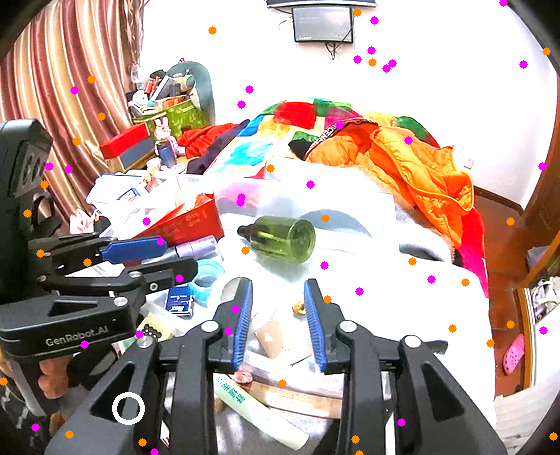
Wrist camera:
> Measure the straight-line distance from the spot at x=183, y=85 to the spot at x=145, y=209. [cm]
174.3
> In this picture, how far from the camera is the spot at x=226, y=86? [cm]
147.0
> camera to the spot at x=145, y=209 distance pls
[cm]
21.7
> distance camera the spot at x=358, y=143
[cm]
41.5
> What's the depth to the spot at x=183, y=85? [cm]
135.4
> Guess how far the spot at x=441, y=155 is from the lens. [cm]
41.8
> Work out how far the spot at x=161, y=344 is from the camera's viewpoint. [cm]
6.6
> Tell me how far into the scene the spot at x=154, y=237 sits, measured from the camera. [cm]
16.5
